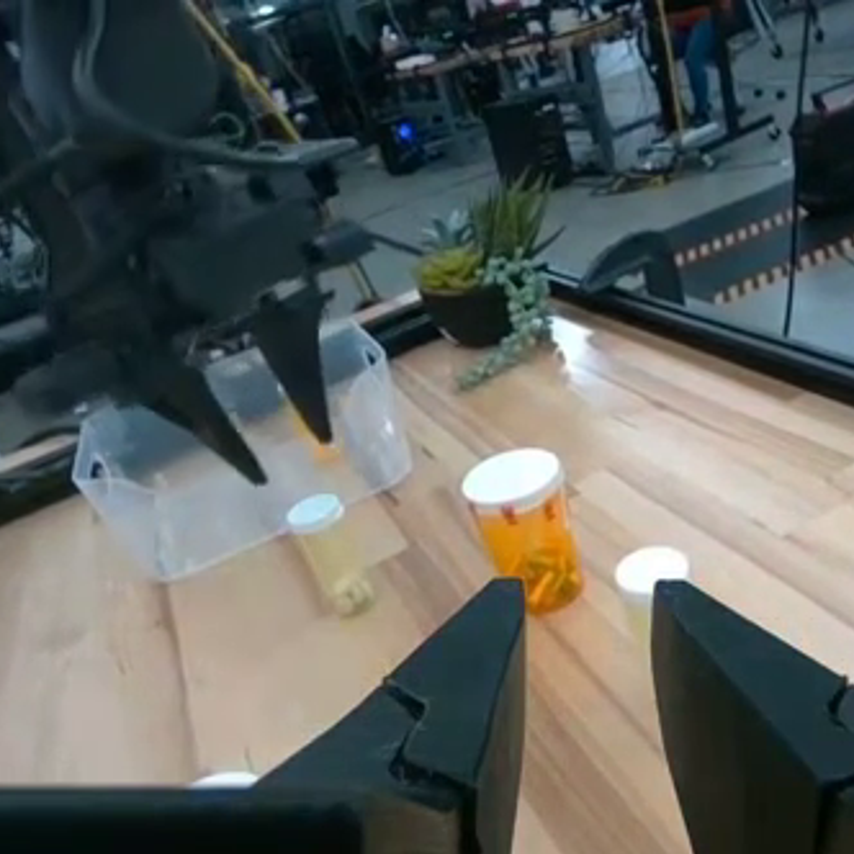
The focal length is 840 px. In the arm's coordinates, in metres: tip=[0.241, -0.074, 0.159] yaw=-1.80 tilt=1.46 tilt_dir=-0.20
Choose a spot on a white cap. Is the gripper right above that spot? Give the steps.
White cap: pixel (510, 479)
Going straight down, the gripper lands: below the picture
Error right in the picture ≈ -0.045 m
Error up in the picture ≈ 0.245 m
Picture right, in the arm's axes = (cos(yaw), sin(yaw)) = (cos(-1.80), sin(-1.80)) = (-0.227, -0.974)
Picture up, in the arm's axes = (-sin(yaw), cos(yaw)) = (0.974, -0.227)
Move = error right * picture right + error up * picture up = -0.045 * (-0.227, -0.974) + 0.245 * (0.974, -0.227) = (0.249, -0.012) m
Goal = tip + move = (0.241, -0.074) + (0.249, -0.012) = (0.490, -0.086) m
Distance to move = sqrt(0.249^2 + (-0.012)^2) = 0.249 m
Lined up (within 0.02 m)? 0.249 >= 0.02, so no
